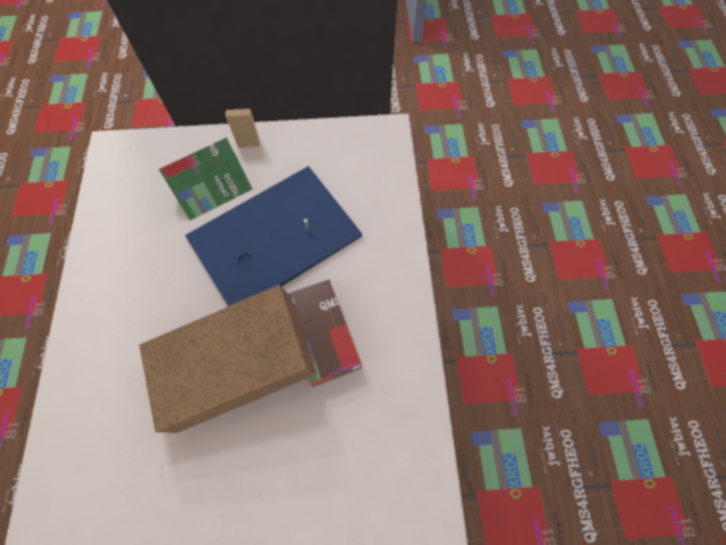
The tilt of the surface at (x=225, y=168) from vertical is 36°.
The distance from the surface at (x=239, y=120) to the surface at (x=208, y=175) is 95 mm.
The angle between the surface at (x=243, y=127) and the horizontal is 90°.
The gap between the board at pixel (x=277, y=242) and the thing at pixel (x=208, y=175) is 18 mm.
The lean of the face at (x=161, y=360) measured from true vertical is 80°.
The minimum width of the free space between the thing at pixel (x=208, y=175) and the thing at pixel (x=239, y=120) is 37 mm.
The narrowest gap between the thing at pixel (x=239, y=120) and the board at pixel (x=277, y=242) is 83 mm.
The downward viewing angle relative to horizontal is 66°.
